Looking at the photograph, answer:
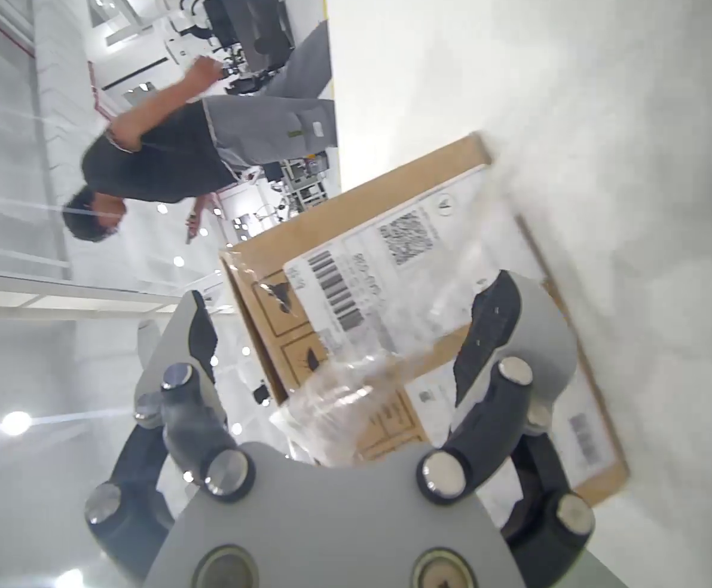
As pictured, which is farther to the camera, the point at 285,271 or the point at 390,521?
the point at 285,271

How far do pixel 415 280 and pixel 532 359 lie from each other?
3.17 inches

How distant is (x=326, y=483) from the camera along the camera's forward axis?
57 mm

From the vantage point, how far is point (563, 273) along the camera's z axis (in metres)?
0.15

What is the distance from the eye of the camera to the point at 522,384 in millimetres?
72

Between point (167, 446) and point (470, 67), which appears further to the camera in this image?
point (470, 67)

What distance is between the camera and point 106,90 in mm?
4231

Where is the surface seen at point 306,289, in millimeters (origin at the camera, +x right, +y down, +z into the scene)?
(-27, -2, 154)

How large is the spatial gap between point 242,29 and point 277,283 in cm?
432.6

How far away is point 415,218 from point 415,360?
7.6 cm

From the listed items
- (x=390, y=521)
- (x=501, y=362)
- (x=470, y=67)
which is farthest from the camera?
(x=470, y=67)

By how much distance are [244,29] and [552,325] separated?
4.41 meters

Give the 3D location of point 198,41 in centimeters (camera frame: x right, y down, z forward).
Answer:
(-201.6, -322.0, 322.1)

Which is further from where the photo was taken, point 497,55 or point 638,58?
point 497,55

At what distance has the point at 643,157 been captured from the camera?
0.284ft

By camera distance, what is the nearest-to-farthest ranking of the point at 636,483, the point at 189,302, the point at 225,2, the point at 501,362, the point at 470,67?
the point at 501,362, the point at 189,302, the point at 470,67, the point at 636,483, the point at 225,2

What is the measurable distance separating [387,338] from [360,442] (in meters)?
0.06

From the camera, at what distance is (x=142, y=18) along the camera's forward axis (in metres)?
3.42

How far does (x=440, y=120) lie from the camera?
184 millimetres

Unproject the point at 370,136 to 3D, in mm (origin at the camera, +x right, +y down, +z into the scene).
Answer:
(16, -184, 322)

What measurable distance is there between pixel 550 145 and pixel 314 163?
5100 millimetres

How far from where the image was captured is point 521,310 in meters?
0.08

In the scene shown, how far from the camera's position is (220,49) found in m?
3.34
